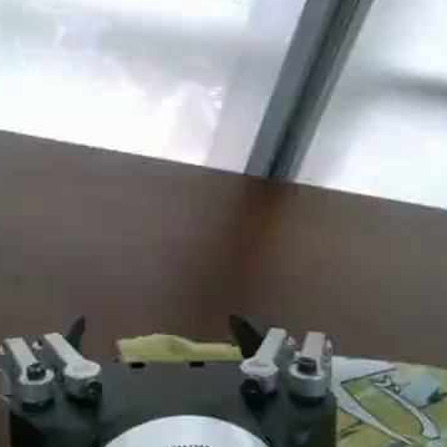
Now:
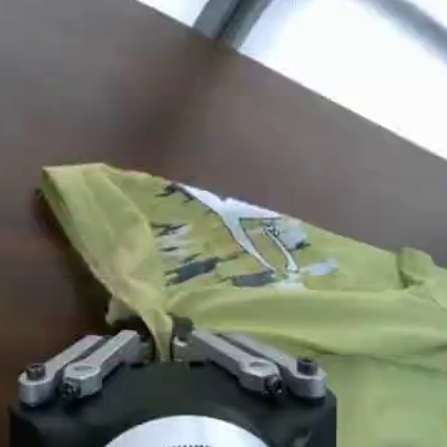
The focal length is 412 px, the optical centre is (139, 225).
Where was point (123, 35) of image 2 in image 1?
[176, 203]
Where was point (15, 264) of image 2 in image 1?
out of view
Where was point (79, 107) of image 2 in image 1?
[138, 290]
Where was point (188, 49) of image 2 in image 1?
[242, 197]
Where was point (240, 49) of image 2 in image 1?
[300, 180]
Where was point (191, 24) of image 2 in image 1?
[244, 165]
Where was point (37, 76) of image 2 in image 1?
[96, 268]
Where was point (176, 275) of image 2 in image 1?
out of view
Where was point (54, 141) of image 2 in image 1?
[115, 334]
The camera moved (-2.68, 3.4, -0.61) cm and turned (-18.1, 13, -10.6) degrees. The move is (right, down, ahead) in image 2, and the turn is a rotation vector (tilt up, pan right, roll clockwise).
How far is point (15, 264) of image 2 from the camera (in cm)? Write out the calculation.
In image 1: out of view, so can't triangulate
Estimated depth ≈ 21.6 cm
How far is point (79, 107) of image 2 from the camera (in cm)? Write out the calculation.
In image 1: (138, 290)
Lens distortion: small
Corrected for the turn = (138, 290) rotated by (18.1, -13, 10.6) degrees = (42, 149)
Disparity in y = 149 − 107 = 42 px
Pixels from centre = 149 − 225 = -76 px
Depth = (focal length × move down − pixels from centre × move ahead) ÷ disparity = (412 × 3.4 − (-76) × (-0.61)) ÷ 42 = (1400.8 − 46.36) ÷ 42 = 1354.44 ÷ 42 = 32.2 cm
